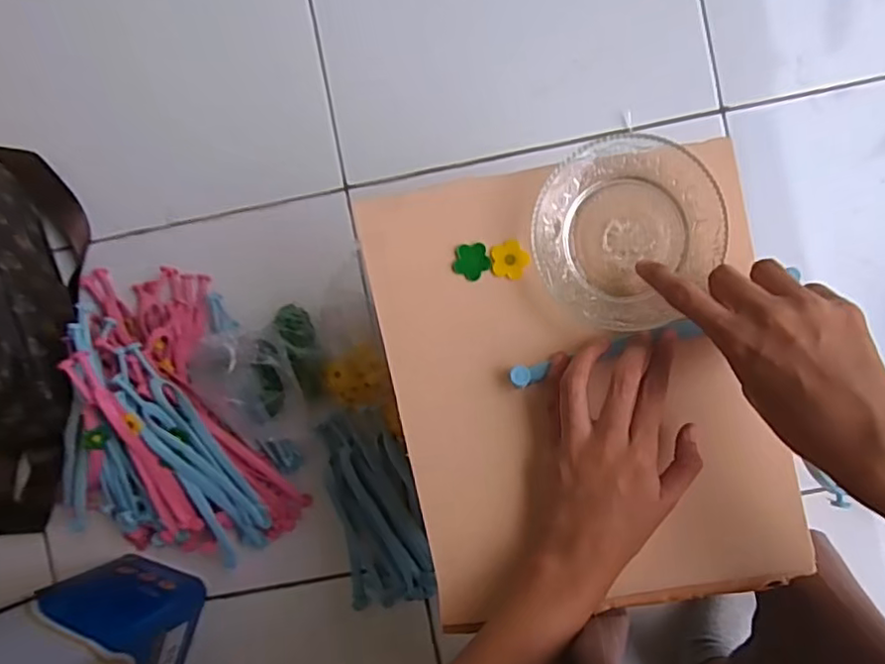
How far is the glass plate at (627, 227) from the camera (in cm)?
37.5
